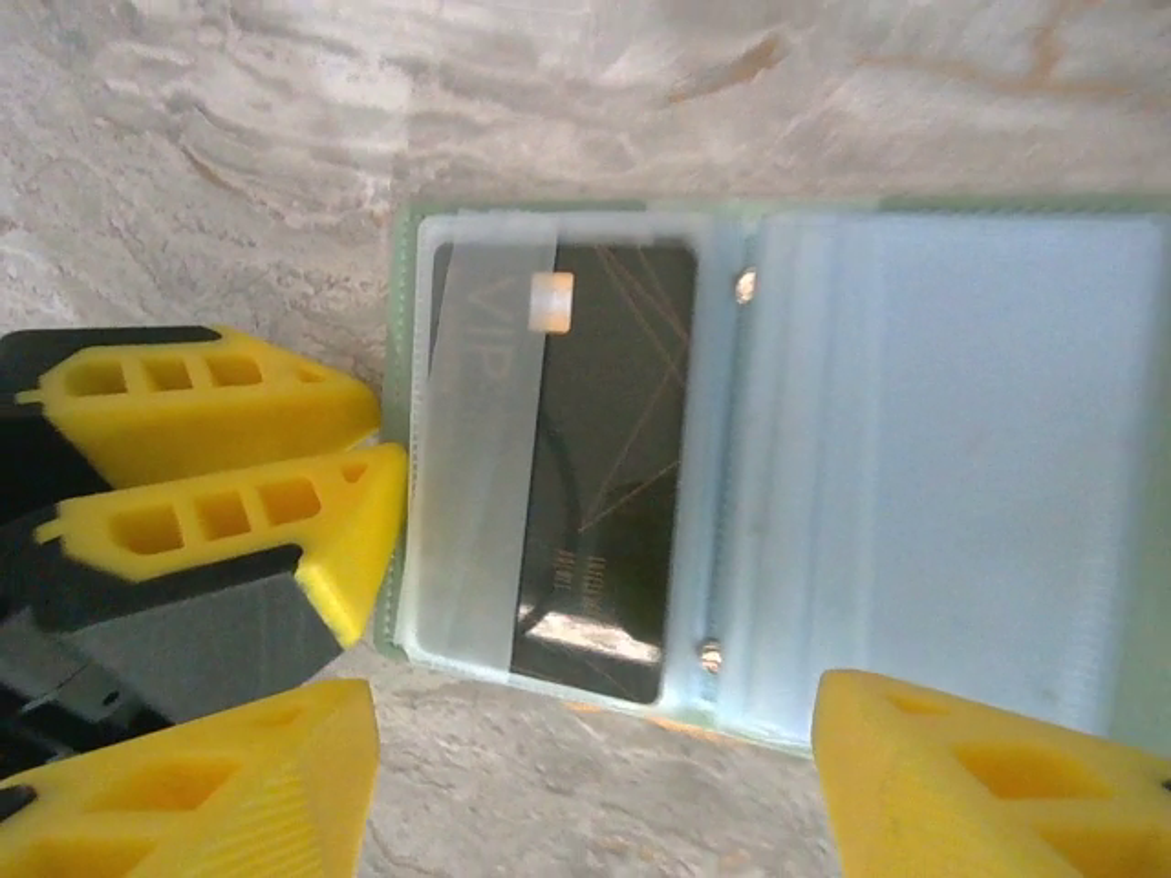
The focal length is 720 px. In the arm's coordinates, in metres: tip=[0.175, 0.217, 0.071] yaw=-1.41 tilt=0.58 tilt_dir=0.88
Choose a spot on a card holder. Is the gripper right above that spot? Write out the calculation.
Card holder: pixel (915, 458)
Where the gripper would land: (686, 625)
Offset right in the image ≈ 0.039 m
Offset up in the image ≈ 0.031 m
Image right, in the arm's axes = (cos(yaw), sin(yaw)) = (cos(-1.41), sin(-1.41)) = (0.160, -0.987)
Image up, in the arm's axes = (-sin(yaw), cos(yaw)) = (0.987, 0.160)
Move = offset right * image right + offset up * image up = 0.039 * (0.160, -0.987) + 0.031 * (0.987, 0.160) = (0.037, -0.034) m
Target = tip + move = (0.175, 0.217) + (0.037, -0.034) = (0.212, 0.183) m
Distance to move = sqrt(0.037^2 + (-0.034)^2) = 0.050 m
Lined up (within 0.02 m)? 0.050 >= 0.02, so no
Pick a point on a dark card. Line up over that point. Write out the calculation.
Dark card: pixel (613, 458)
Where the gripper would land: (686, 625)
Offset right in the image ≈ -0.012 m
Offset up in the image ≈ 0.031 m
Image right, in the arm's axes = (cos(yaw), sin(yaw)) = (cos(-1.41), sin(-1.41)) = (0.160, -0.987)
Image up, in the arm's axes = (-sin(yaw), cos(yaw)) = (0.987, 0.160)
Move = offset right * image right + offset up * image up = -0.012 * (0.160, -0.987) + 0.031 * (0.987, 0.160) = (0.029, 0.017) m
Target = tip + move = (0.175, 0.217) + (0.029, 0.017) = (0.204, 0.234) m
Distance to move = sqrt(0.029^2 + 0.017^2) = 0.034 m
Lined up before moving (within 0.02 m)? 0.034 >= 0.02, so no
